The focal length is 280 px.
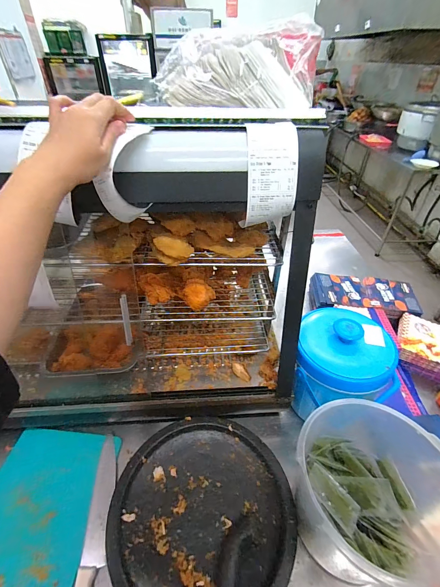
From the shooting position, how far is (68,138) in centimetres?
33.3

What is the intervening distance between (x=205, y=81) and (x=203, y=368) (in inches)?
23.86

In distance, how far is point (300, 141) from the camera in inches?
17.38

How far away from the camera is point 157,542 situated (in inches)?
20.52

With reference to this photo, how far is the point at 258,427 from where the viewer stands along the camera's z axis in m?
0.740

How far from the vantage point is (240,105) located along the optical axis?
500 mm

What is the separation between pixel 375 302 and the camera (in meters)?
0.980

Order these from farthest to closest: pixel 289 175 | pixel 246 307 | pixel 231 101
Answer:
pixel 246 307
pixel 231 101
pixel 289 175

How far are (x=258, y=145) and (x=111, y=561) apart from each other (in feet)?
2.434

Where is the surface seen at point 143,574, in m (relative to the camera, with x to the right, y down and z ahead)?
(-0.131, 0.480, 0.483)

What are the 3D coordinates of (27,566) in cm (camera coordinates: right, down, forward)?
(-34.6, 49.2, 50.9)

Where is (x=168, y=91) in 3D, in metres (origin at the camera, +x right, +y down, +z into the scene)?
(-0.091, -0.359, 0.504)

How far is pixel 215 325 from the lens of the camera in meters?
0.835

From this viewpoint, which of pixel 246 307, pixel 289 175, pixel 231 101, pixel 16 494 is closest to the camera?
pixel 289 175

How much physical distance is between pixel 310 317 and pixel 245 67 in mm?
532

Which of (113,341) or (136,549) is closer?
(136,549)

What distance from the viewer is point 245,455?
0.633 metres

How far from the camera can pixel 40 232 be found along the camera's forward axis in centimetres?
30.5

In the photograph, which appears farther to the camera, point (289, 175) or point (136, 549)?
point (136, 549)

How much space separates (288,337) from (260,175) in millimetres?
319

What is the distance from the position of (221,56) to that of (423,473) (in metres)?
0.894

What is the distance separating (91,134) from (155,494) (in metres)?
0.649

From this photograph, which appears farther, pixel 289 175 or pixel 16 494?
pixel 16 494
